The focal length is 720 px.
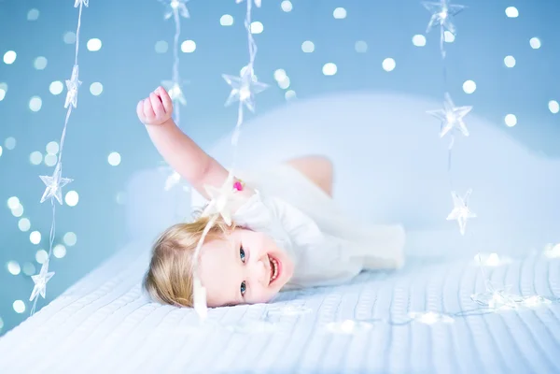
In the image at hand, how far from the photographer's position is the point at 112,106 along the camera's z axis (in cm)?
230

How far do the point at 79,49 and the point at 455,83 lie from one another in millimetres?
1208

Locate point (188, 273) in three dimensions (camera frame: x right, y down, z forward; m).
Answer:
(-0.19, 0.17, 1.44)

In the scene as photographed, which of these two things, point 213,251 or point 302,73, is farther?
point 302,73

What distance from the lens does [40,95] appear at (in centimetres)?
222

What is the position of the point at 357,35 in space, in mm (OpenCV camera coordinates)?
(255, -497, 2344)

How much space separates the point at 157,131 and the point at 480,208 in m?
1.19

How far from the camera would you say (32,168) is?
2.19 meters

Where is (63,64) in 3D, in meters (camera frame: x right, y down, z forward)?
(-0.68, -0.38, 2.23)

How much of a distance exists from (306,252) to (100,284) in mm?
487

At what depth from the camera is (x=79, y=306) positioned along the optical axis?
144 centimetres

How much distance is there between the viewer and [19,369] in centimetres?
109

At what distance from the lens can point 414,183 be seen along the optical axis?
2.34 meters

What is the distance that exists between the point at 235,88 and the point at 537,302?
0.69m

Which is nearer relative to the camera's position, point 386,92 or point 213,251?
point 213,251

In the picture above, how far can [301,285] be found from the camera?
5.49ft

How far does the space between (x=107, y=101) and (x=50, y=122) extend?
19cm

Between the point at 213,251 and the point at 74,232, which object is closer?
the point at 213,251

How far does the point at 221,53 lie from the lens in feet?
7.70

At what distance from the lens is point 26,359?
113 cm

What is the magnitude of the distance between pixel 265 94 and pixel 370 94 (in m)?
0.34

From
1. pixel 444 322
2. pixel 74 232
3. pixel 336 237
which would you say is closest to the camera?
pixel 444 322

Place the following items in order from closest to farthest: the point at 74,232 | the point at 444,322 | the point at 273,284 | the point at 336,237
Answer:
1. the point at 444,322
2. the point at 273,284
3. the point at 336,237
4. the point at 74,232
